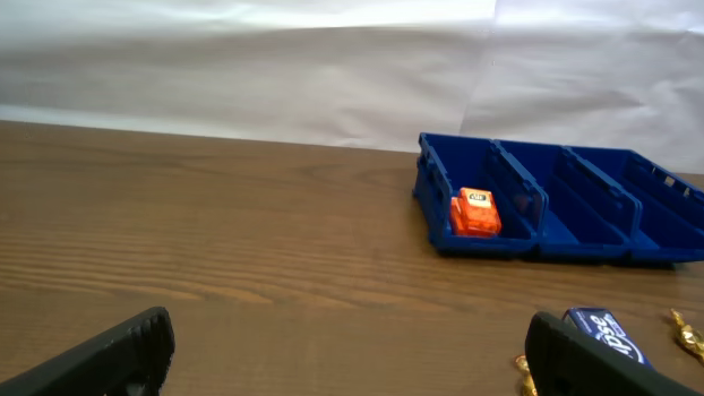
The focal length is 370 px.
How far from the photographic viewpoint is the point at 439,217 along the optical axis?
0.389 metres

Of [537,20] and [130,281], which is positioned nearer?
[130,281]

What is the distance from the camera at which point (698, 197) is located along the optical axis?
40.6 centimetres

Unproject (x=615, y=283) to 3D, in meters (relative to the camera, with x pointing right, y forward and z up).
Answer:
(0.275, 0.388, -0.089)

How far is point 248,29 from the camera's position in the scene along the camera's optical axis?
52.4 centimetres

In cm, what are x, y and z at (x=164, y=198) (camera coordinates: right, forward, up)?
(-22.8, 43.9, -0.1)

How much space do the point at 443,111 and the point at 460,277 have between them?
0.311 m

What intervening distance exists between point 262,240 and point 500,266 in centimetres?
25.6

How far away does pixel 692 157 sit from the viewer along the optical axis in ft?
2.140

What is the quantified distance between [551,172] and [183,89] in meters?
0.558

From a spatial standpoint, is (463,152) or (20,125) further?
(20,125)

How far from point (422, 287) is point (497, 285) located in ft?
0.252

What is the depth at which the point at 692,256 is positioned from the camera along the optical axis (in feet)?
1.278

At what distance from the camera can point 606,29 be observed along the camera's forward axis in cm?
53.6

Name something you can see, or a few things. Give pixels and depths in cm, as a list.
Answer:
- tray (576,224): 45.0 cm
- white wall (238,61): 54.7 cm
- orange candy (475,212): 39.6 cm

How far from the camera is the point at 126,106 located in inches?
22.86

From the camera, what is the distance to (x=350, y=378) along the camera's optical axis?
265 mm
